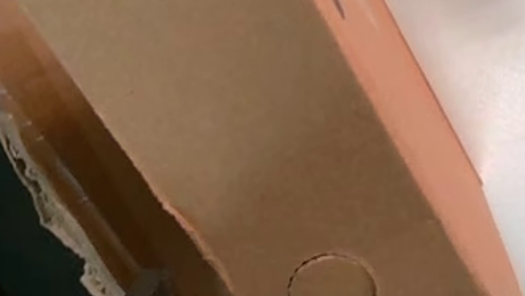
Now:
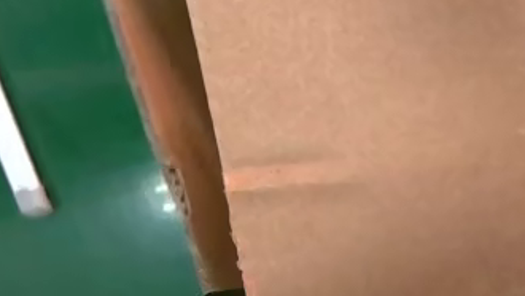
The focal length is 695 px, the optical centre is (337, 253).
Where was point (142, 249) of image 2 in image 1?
out of view
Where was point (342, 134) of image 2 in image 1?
moved
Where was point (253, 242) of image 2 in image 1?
moved
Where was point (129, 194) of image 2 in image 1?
out of view
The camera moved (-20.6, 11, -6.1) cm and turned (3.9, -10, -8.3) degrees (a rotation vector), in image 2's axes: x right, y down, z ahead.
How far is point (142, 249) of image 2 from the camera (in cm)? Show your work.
Same point in image 1: out of view, so can't triangulate
Depth by eye: about 119.7 cm
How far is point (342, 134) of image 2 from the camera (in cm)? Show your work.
Same point in image 1: it moved, so can't triangulate
Depth by eye: about 11.4 cm
